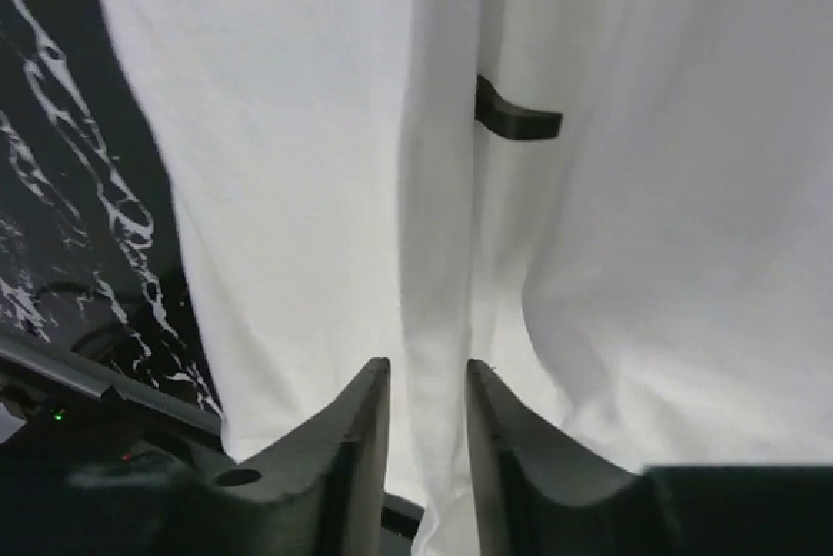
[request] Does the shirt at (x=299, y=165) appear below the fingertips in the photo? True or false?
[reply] False.
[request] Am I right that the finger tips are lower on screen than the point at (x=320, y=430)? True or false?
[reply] False.
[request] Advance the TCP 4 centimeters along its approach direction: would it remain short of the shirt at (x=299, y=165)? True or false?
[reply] true
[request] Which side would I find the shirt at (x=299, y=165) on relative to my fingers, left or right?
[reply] Easy: left.
